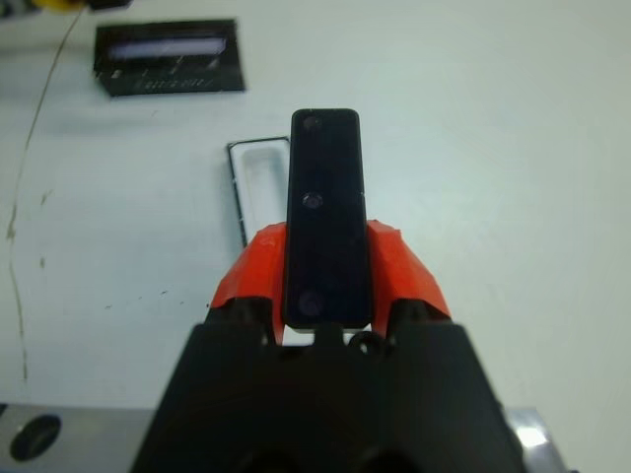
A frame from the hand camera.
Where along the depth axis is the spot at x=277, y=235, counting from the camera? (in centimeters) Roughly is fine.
10 centimeters
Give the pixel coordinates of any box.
x=257, y=188
